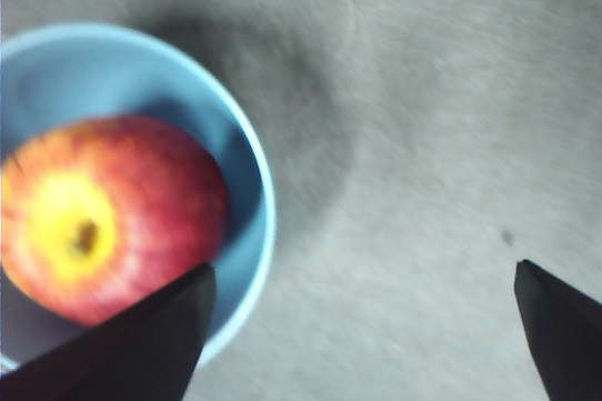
1. Figure out the distance from the fingertips to the blue bowl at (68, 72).
14.2 centimetres.
2. What's the straight-line gap from fingertip to the apple?
8.2 centimetres.
